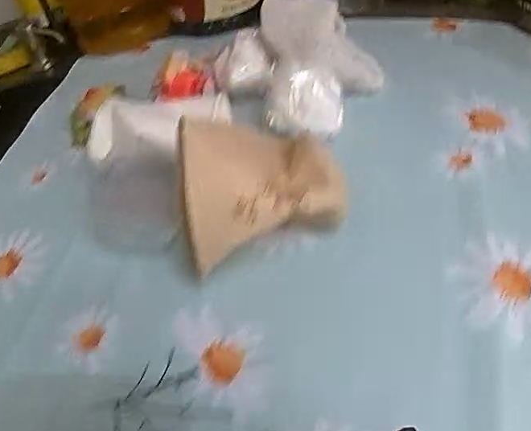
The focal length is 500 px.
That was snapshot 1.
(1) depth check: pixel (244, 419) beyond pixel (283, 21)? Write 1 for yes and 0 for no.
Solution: 0
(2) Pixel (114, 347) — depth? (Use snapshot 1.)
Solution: Roughly 23.6 cm
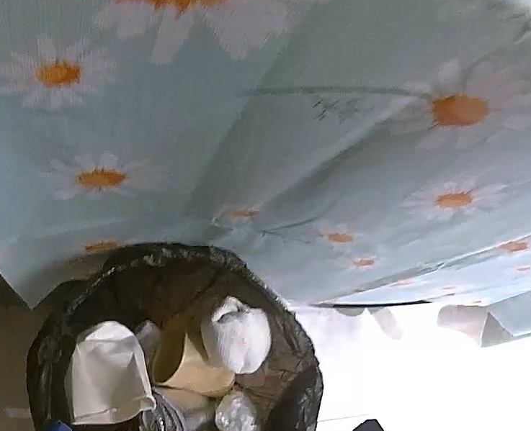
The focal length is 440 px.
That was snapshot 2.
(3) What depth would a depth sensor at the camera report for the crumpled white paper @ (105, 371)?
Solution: Roughly 35.9 cm
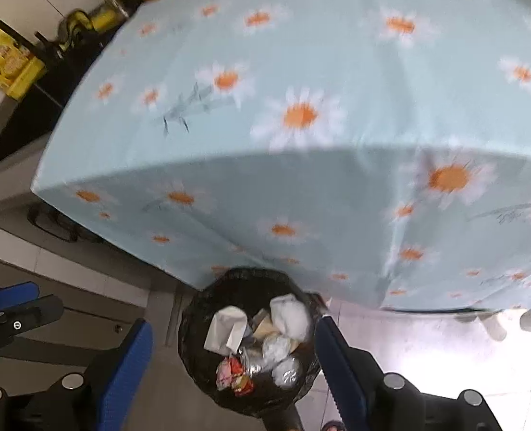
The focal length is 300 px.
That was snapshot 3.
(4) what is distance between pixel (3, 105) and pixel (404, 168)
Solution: Roughly 89.3 cm
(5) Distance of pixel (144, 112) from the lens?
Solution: Roughly 22.5 cm
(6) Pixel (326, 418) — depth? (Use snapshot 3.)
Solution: Roughly 77.6 cm
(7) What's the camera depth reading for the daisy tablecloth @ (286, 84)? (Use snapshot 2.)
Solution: Roughly 13.5 cm
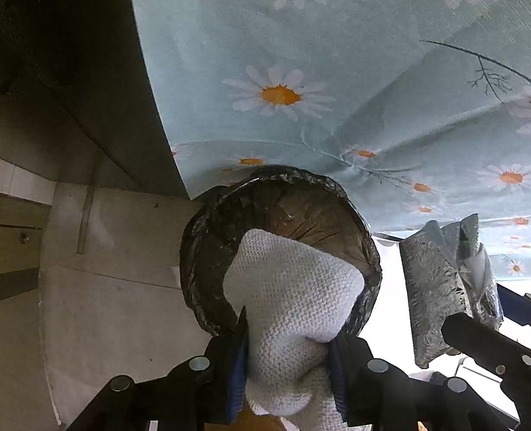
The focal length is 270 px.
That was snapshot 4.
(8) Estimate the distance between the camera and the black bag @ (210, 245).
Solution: Roughly 30.0 cm
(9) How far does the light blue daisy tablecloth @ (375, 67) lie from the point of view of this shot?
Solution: Roughly 10.3 cm
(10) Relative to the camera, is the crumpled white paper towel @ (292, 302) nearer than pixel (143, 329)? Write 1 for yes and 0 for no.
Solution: 1
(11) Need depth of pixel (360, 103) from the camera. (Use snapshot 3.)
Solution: Roughly 15.8 cm
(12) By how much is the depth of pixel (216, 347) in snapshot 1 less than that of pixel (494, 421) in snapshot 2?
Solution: 95.8 cm
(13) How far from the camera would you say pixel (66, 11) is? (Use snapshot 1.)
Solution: Roughly 48.0 cm
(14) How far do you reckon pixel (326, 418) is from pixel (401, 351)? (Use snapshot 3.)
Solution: Roughly 32.7 cm
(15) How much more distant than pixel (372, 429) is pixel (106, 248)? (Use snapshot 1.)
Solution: Roughly 10.2 cm
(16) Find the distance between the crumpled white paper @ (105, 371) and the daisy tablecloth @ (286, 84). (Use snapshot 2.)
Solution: Roughly 32.2 cm
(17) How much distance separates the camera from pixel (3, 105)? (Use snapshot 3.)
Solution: Roughly 51.5 cm
